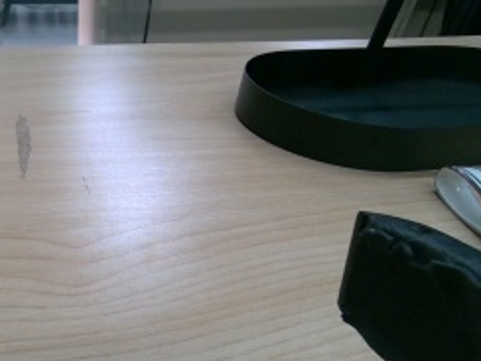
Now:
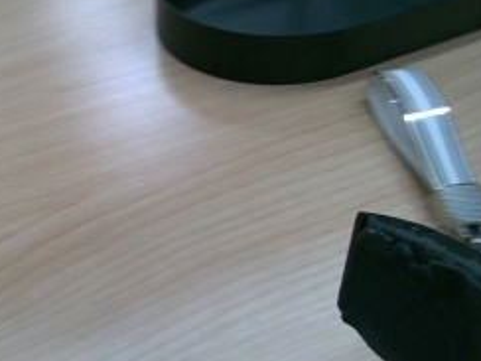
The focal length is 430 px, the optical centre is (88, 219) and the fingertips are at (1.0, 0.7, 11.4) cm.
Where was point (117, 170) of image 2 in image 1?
[214, 203]
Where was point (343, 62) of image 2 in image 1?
[412, 158]
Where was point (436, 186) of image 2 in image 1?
out of view
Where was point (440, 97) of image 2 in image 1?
out of view
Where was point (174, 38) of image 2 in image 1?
[253, 116]
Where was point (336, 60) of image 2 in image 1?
[406, 155]
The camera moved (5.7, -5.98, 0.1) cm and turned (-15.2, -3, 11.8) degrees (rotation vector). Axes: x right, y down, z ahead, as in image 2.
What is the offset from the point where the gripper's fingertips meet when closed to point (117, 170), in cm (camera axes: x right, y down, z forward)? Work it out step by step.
Same point in image 1: (214, 203)
Lens distortion: small
With the camera's turn undone = (214, 203) rotated by (15.2, 3, -11.8) degrees = (228, 54)
Disparity in y = 54 − 170 = -116 px
Pixels from centre = 54 − 219 = -165 px
Depth = (focal length × move down − pixels from centre × move ahead) ÷ disparity = (430 × (-5.98) − (-165) × 0.1) ÷ (-116) = (-2571.4 − (-16.5)) ÷ (-116) = -2554.9 ÷ (-116) = 22.0 cm
Right of the camera = (x − centre x) × depth ÷ focal length = (117 − 88) × 22.0 ÷ 430 = 1.5 cm
Down from the camera = (y − centre y) × depth ÷ focal length = (170 − 219) × 22.0 ÷ 430 = -2.5 cm
From the fingertips = (right, down, depth) − fingertips = (1.5, -2.5, 22.0) − (1.0, 0.7, 11.4) = (0.5, -3.2, 10.6) cm
Is that point where the fingertips would close? no
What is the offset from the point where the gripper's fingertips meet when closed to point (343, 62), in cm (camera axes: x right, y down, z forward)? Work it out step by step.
Same point in image 1: (412, 158)
Lens distortion: small
With the camera's turn undone = (412, 158) rotated by (15.2, 3, -11.8) degrees = (450, -52)
Disparity in y = -52 − 62 = -114 px
Pixels from centre = -52 − 219 = -271 px
Depth = (focal length × move down − pixels from centre × move ahead) ÷ disparity = (430 × (-5.98) − (-271) × 0.1) ÷ (-114) = (-2571.4 − (-27.1)) ÷ (-114) = -2544.3 ÷ (-114) = 22.3 cm
Right of the camera ≈ 13.4 cm
Down from the camera ≈ -8.3 cm
From the fingertips = (right, down, depth) − fingertips = (13.4, -8.3, 22.3) − (1.0, 0.7, 11.4) = (12.4, -9.0, 10.9) cm
Is that point where the fingertips would close? no
